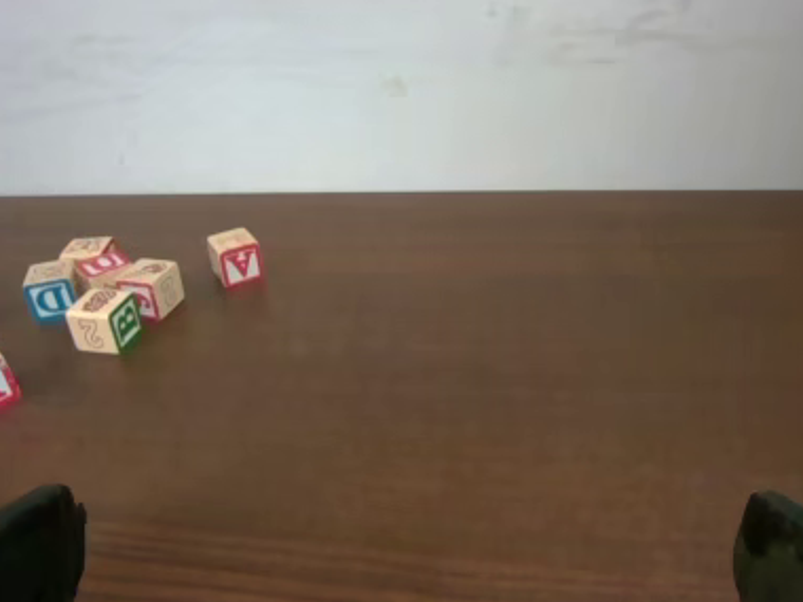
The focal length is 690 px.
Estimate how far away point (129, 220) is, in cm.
60.7
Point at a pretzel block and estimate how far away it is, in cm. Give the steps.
Location: (151, 281)
Endpoints: (137, 263), (172, 308)
Size in pixels = sqrt((172 - 137)^2 + (308 - 263)^2) = 57 px
True size ≈ 3.8 cm
Depth = focal length * true size / size in pixels = 690 * 3.8 / 57 = 46.0 cm
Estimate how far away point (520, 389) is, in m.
0.381
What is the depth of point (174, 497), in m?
0.324
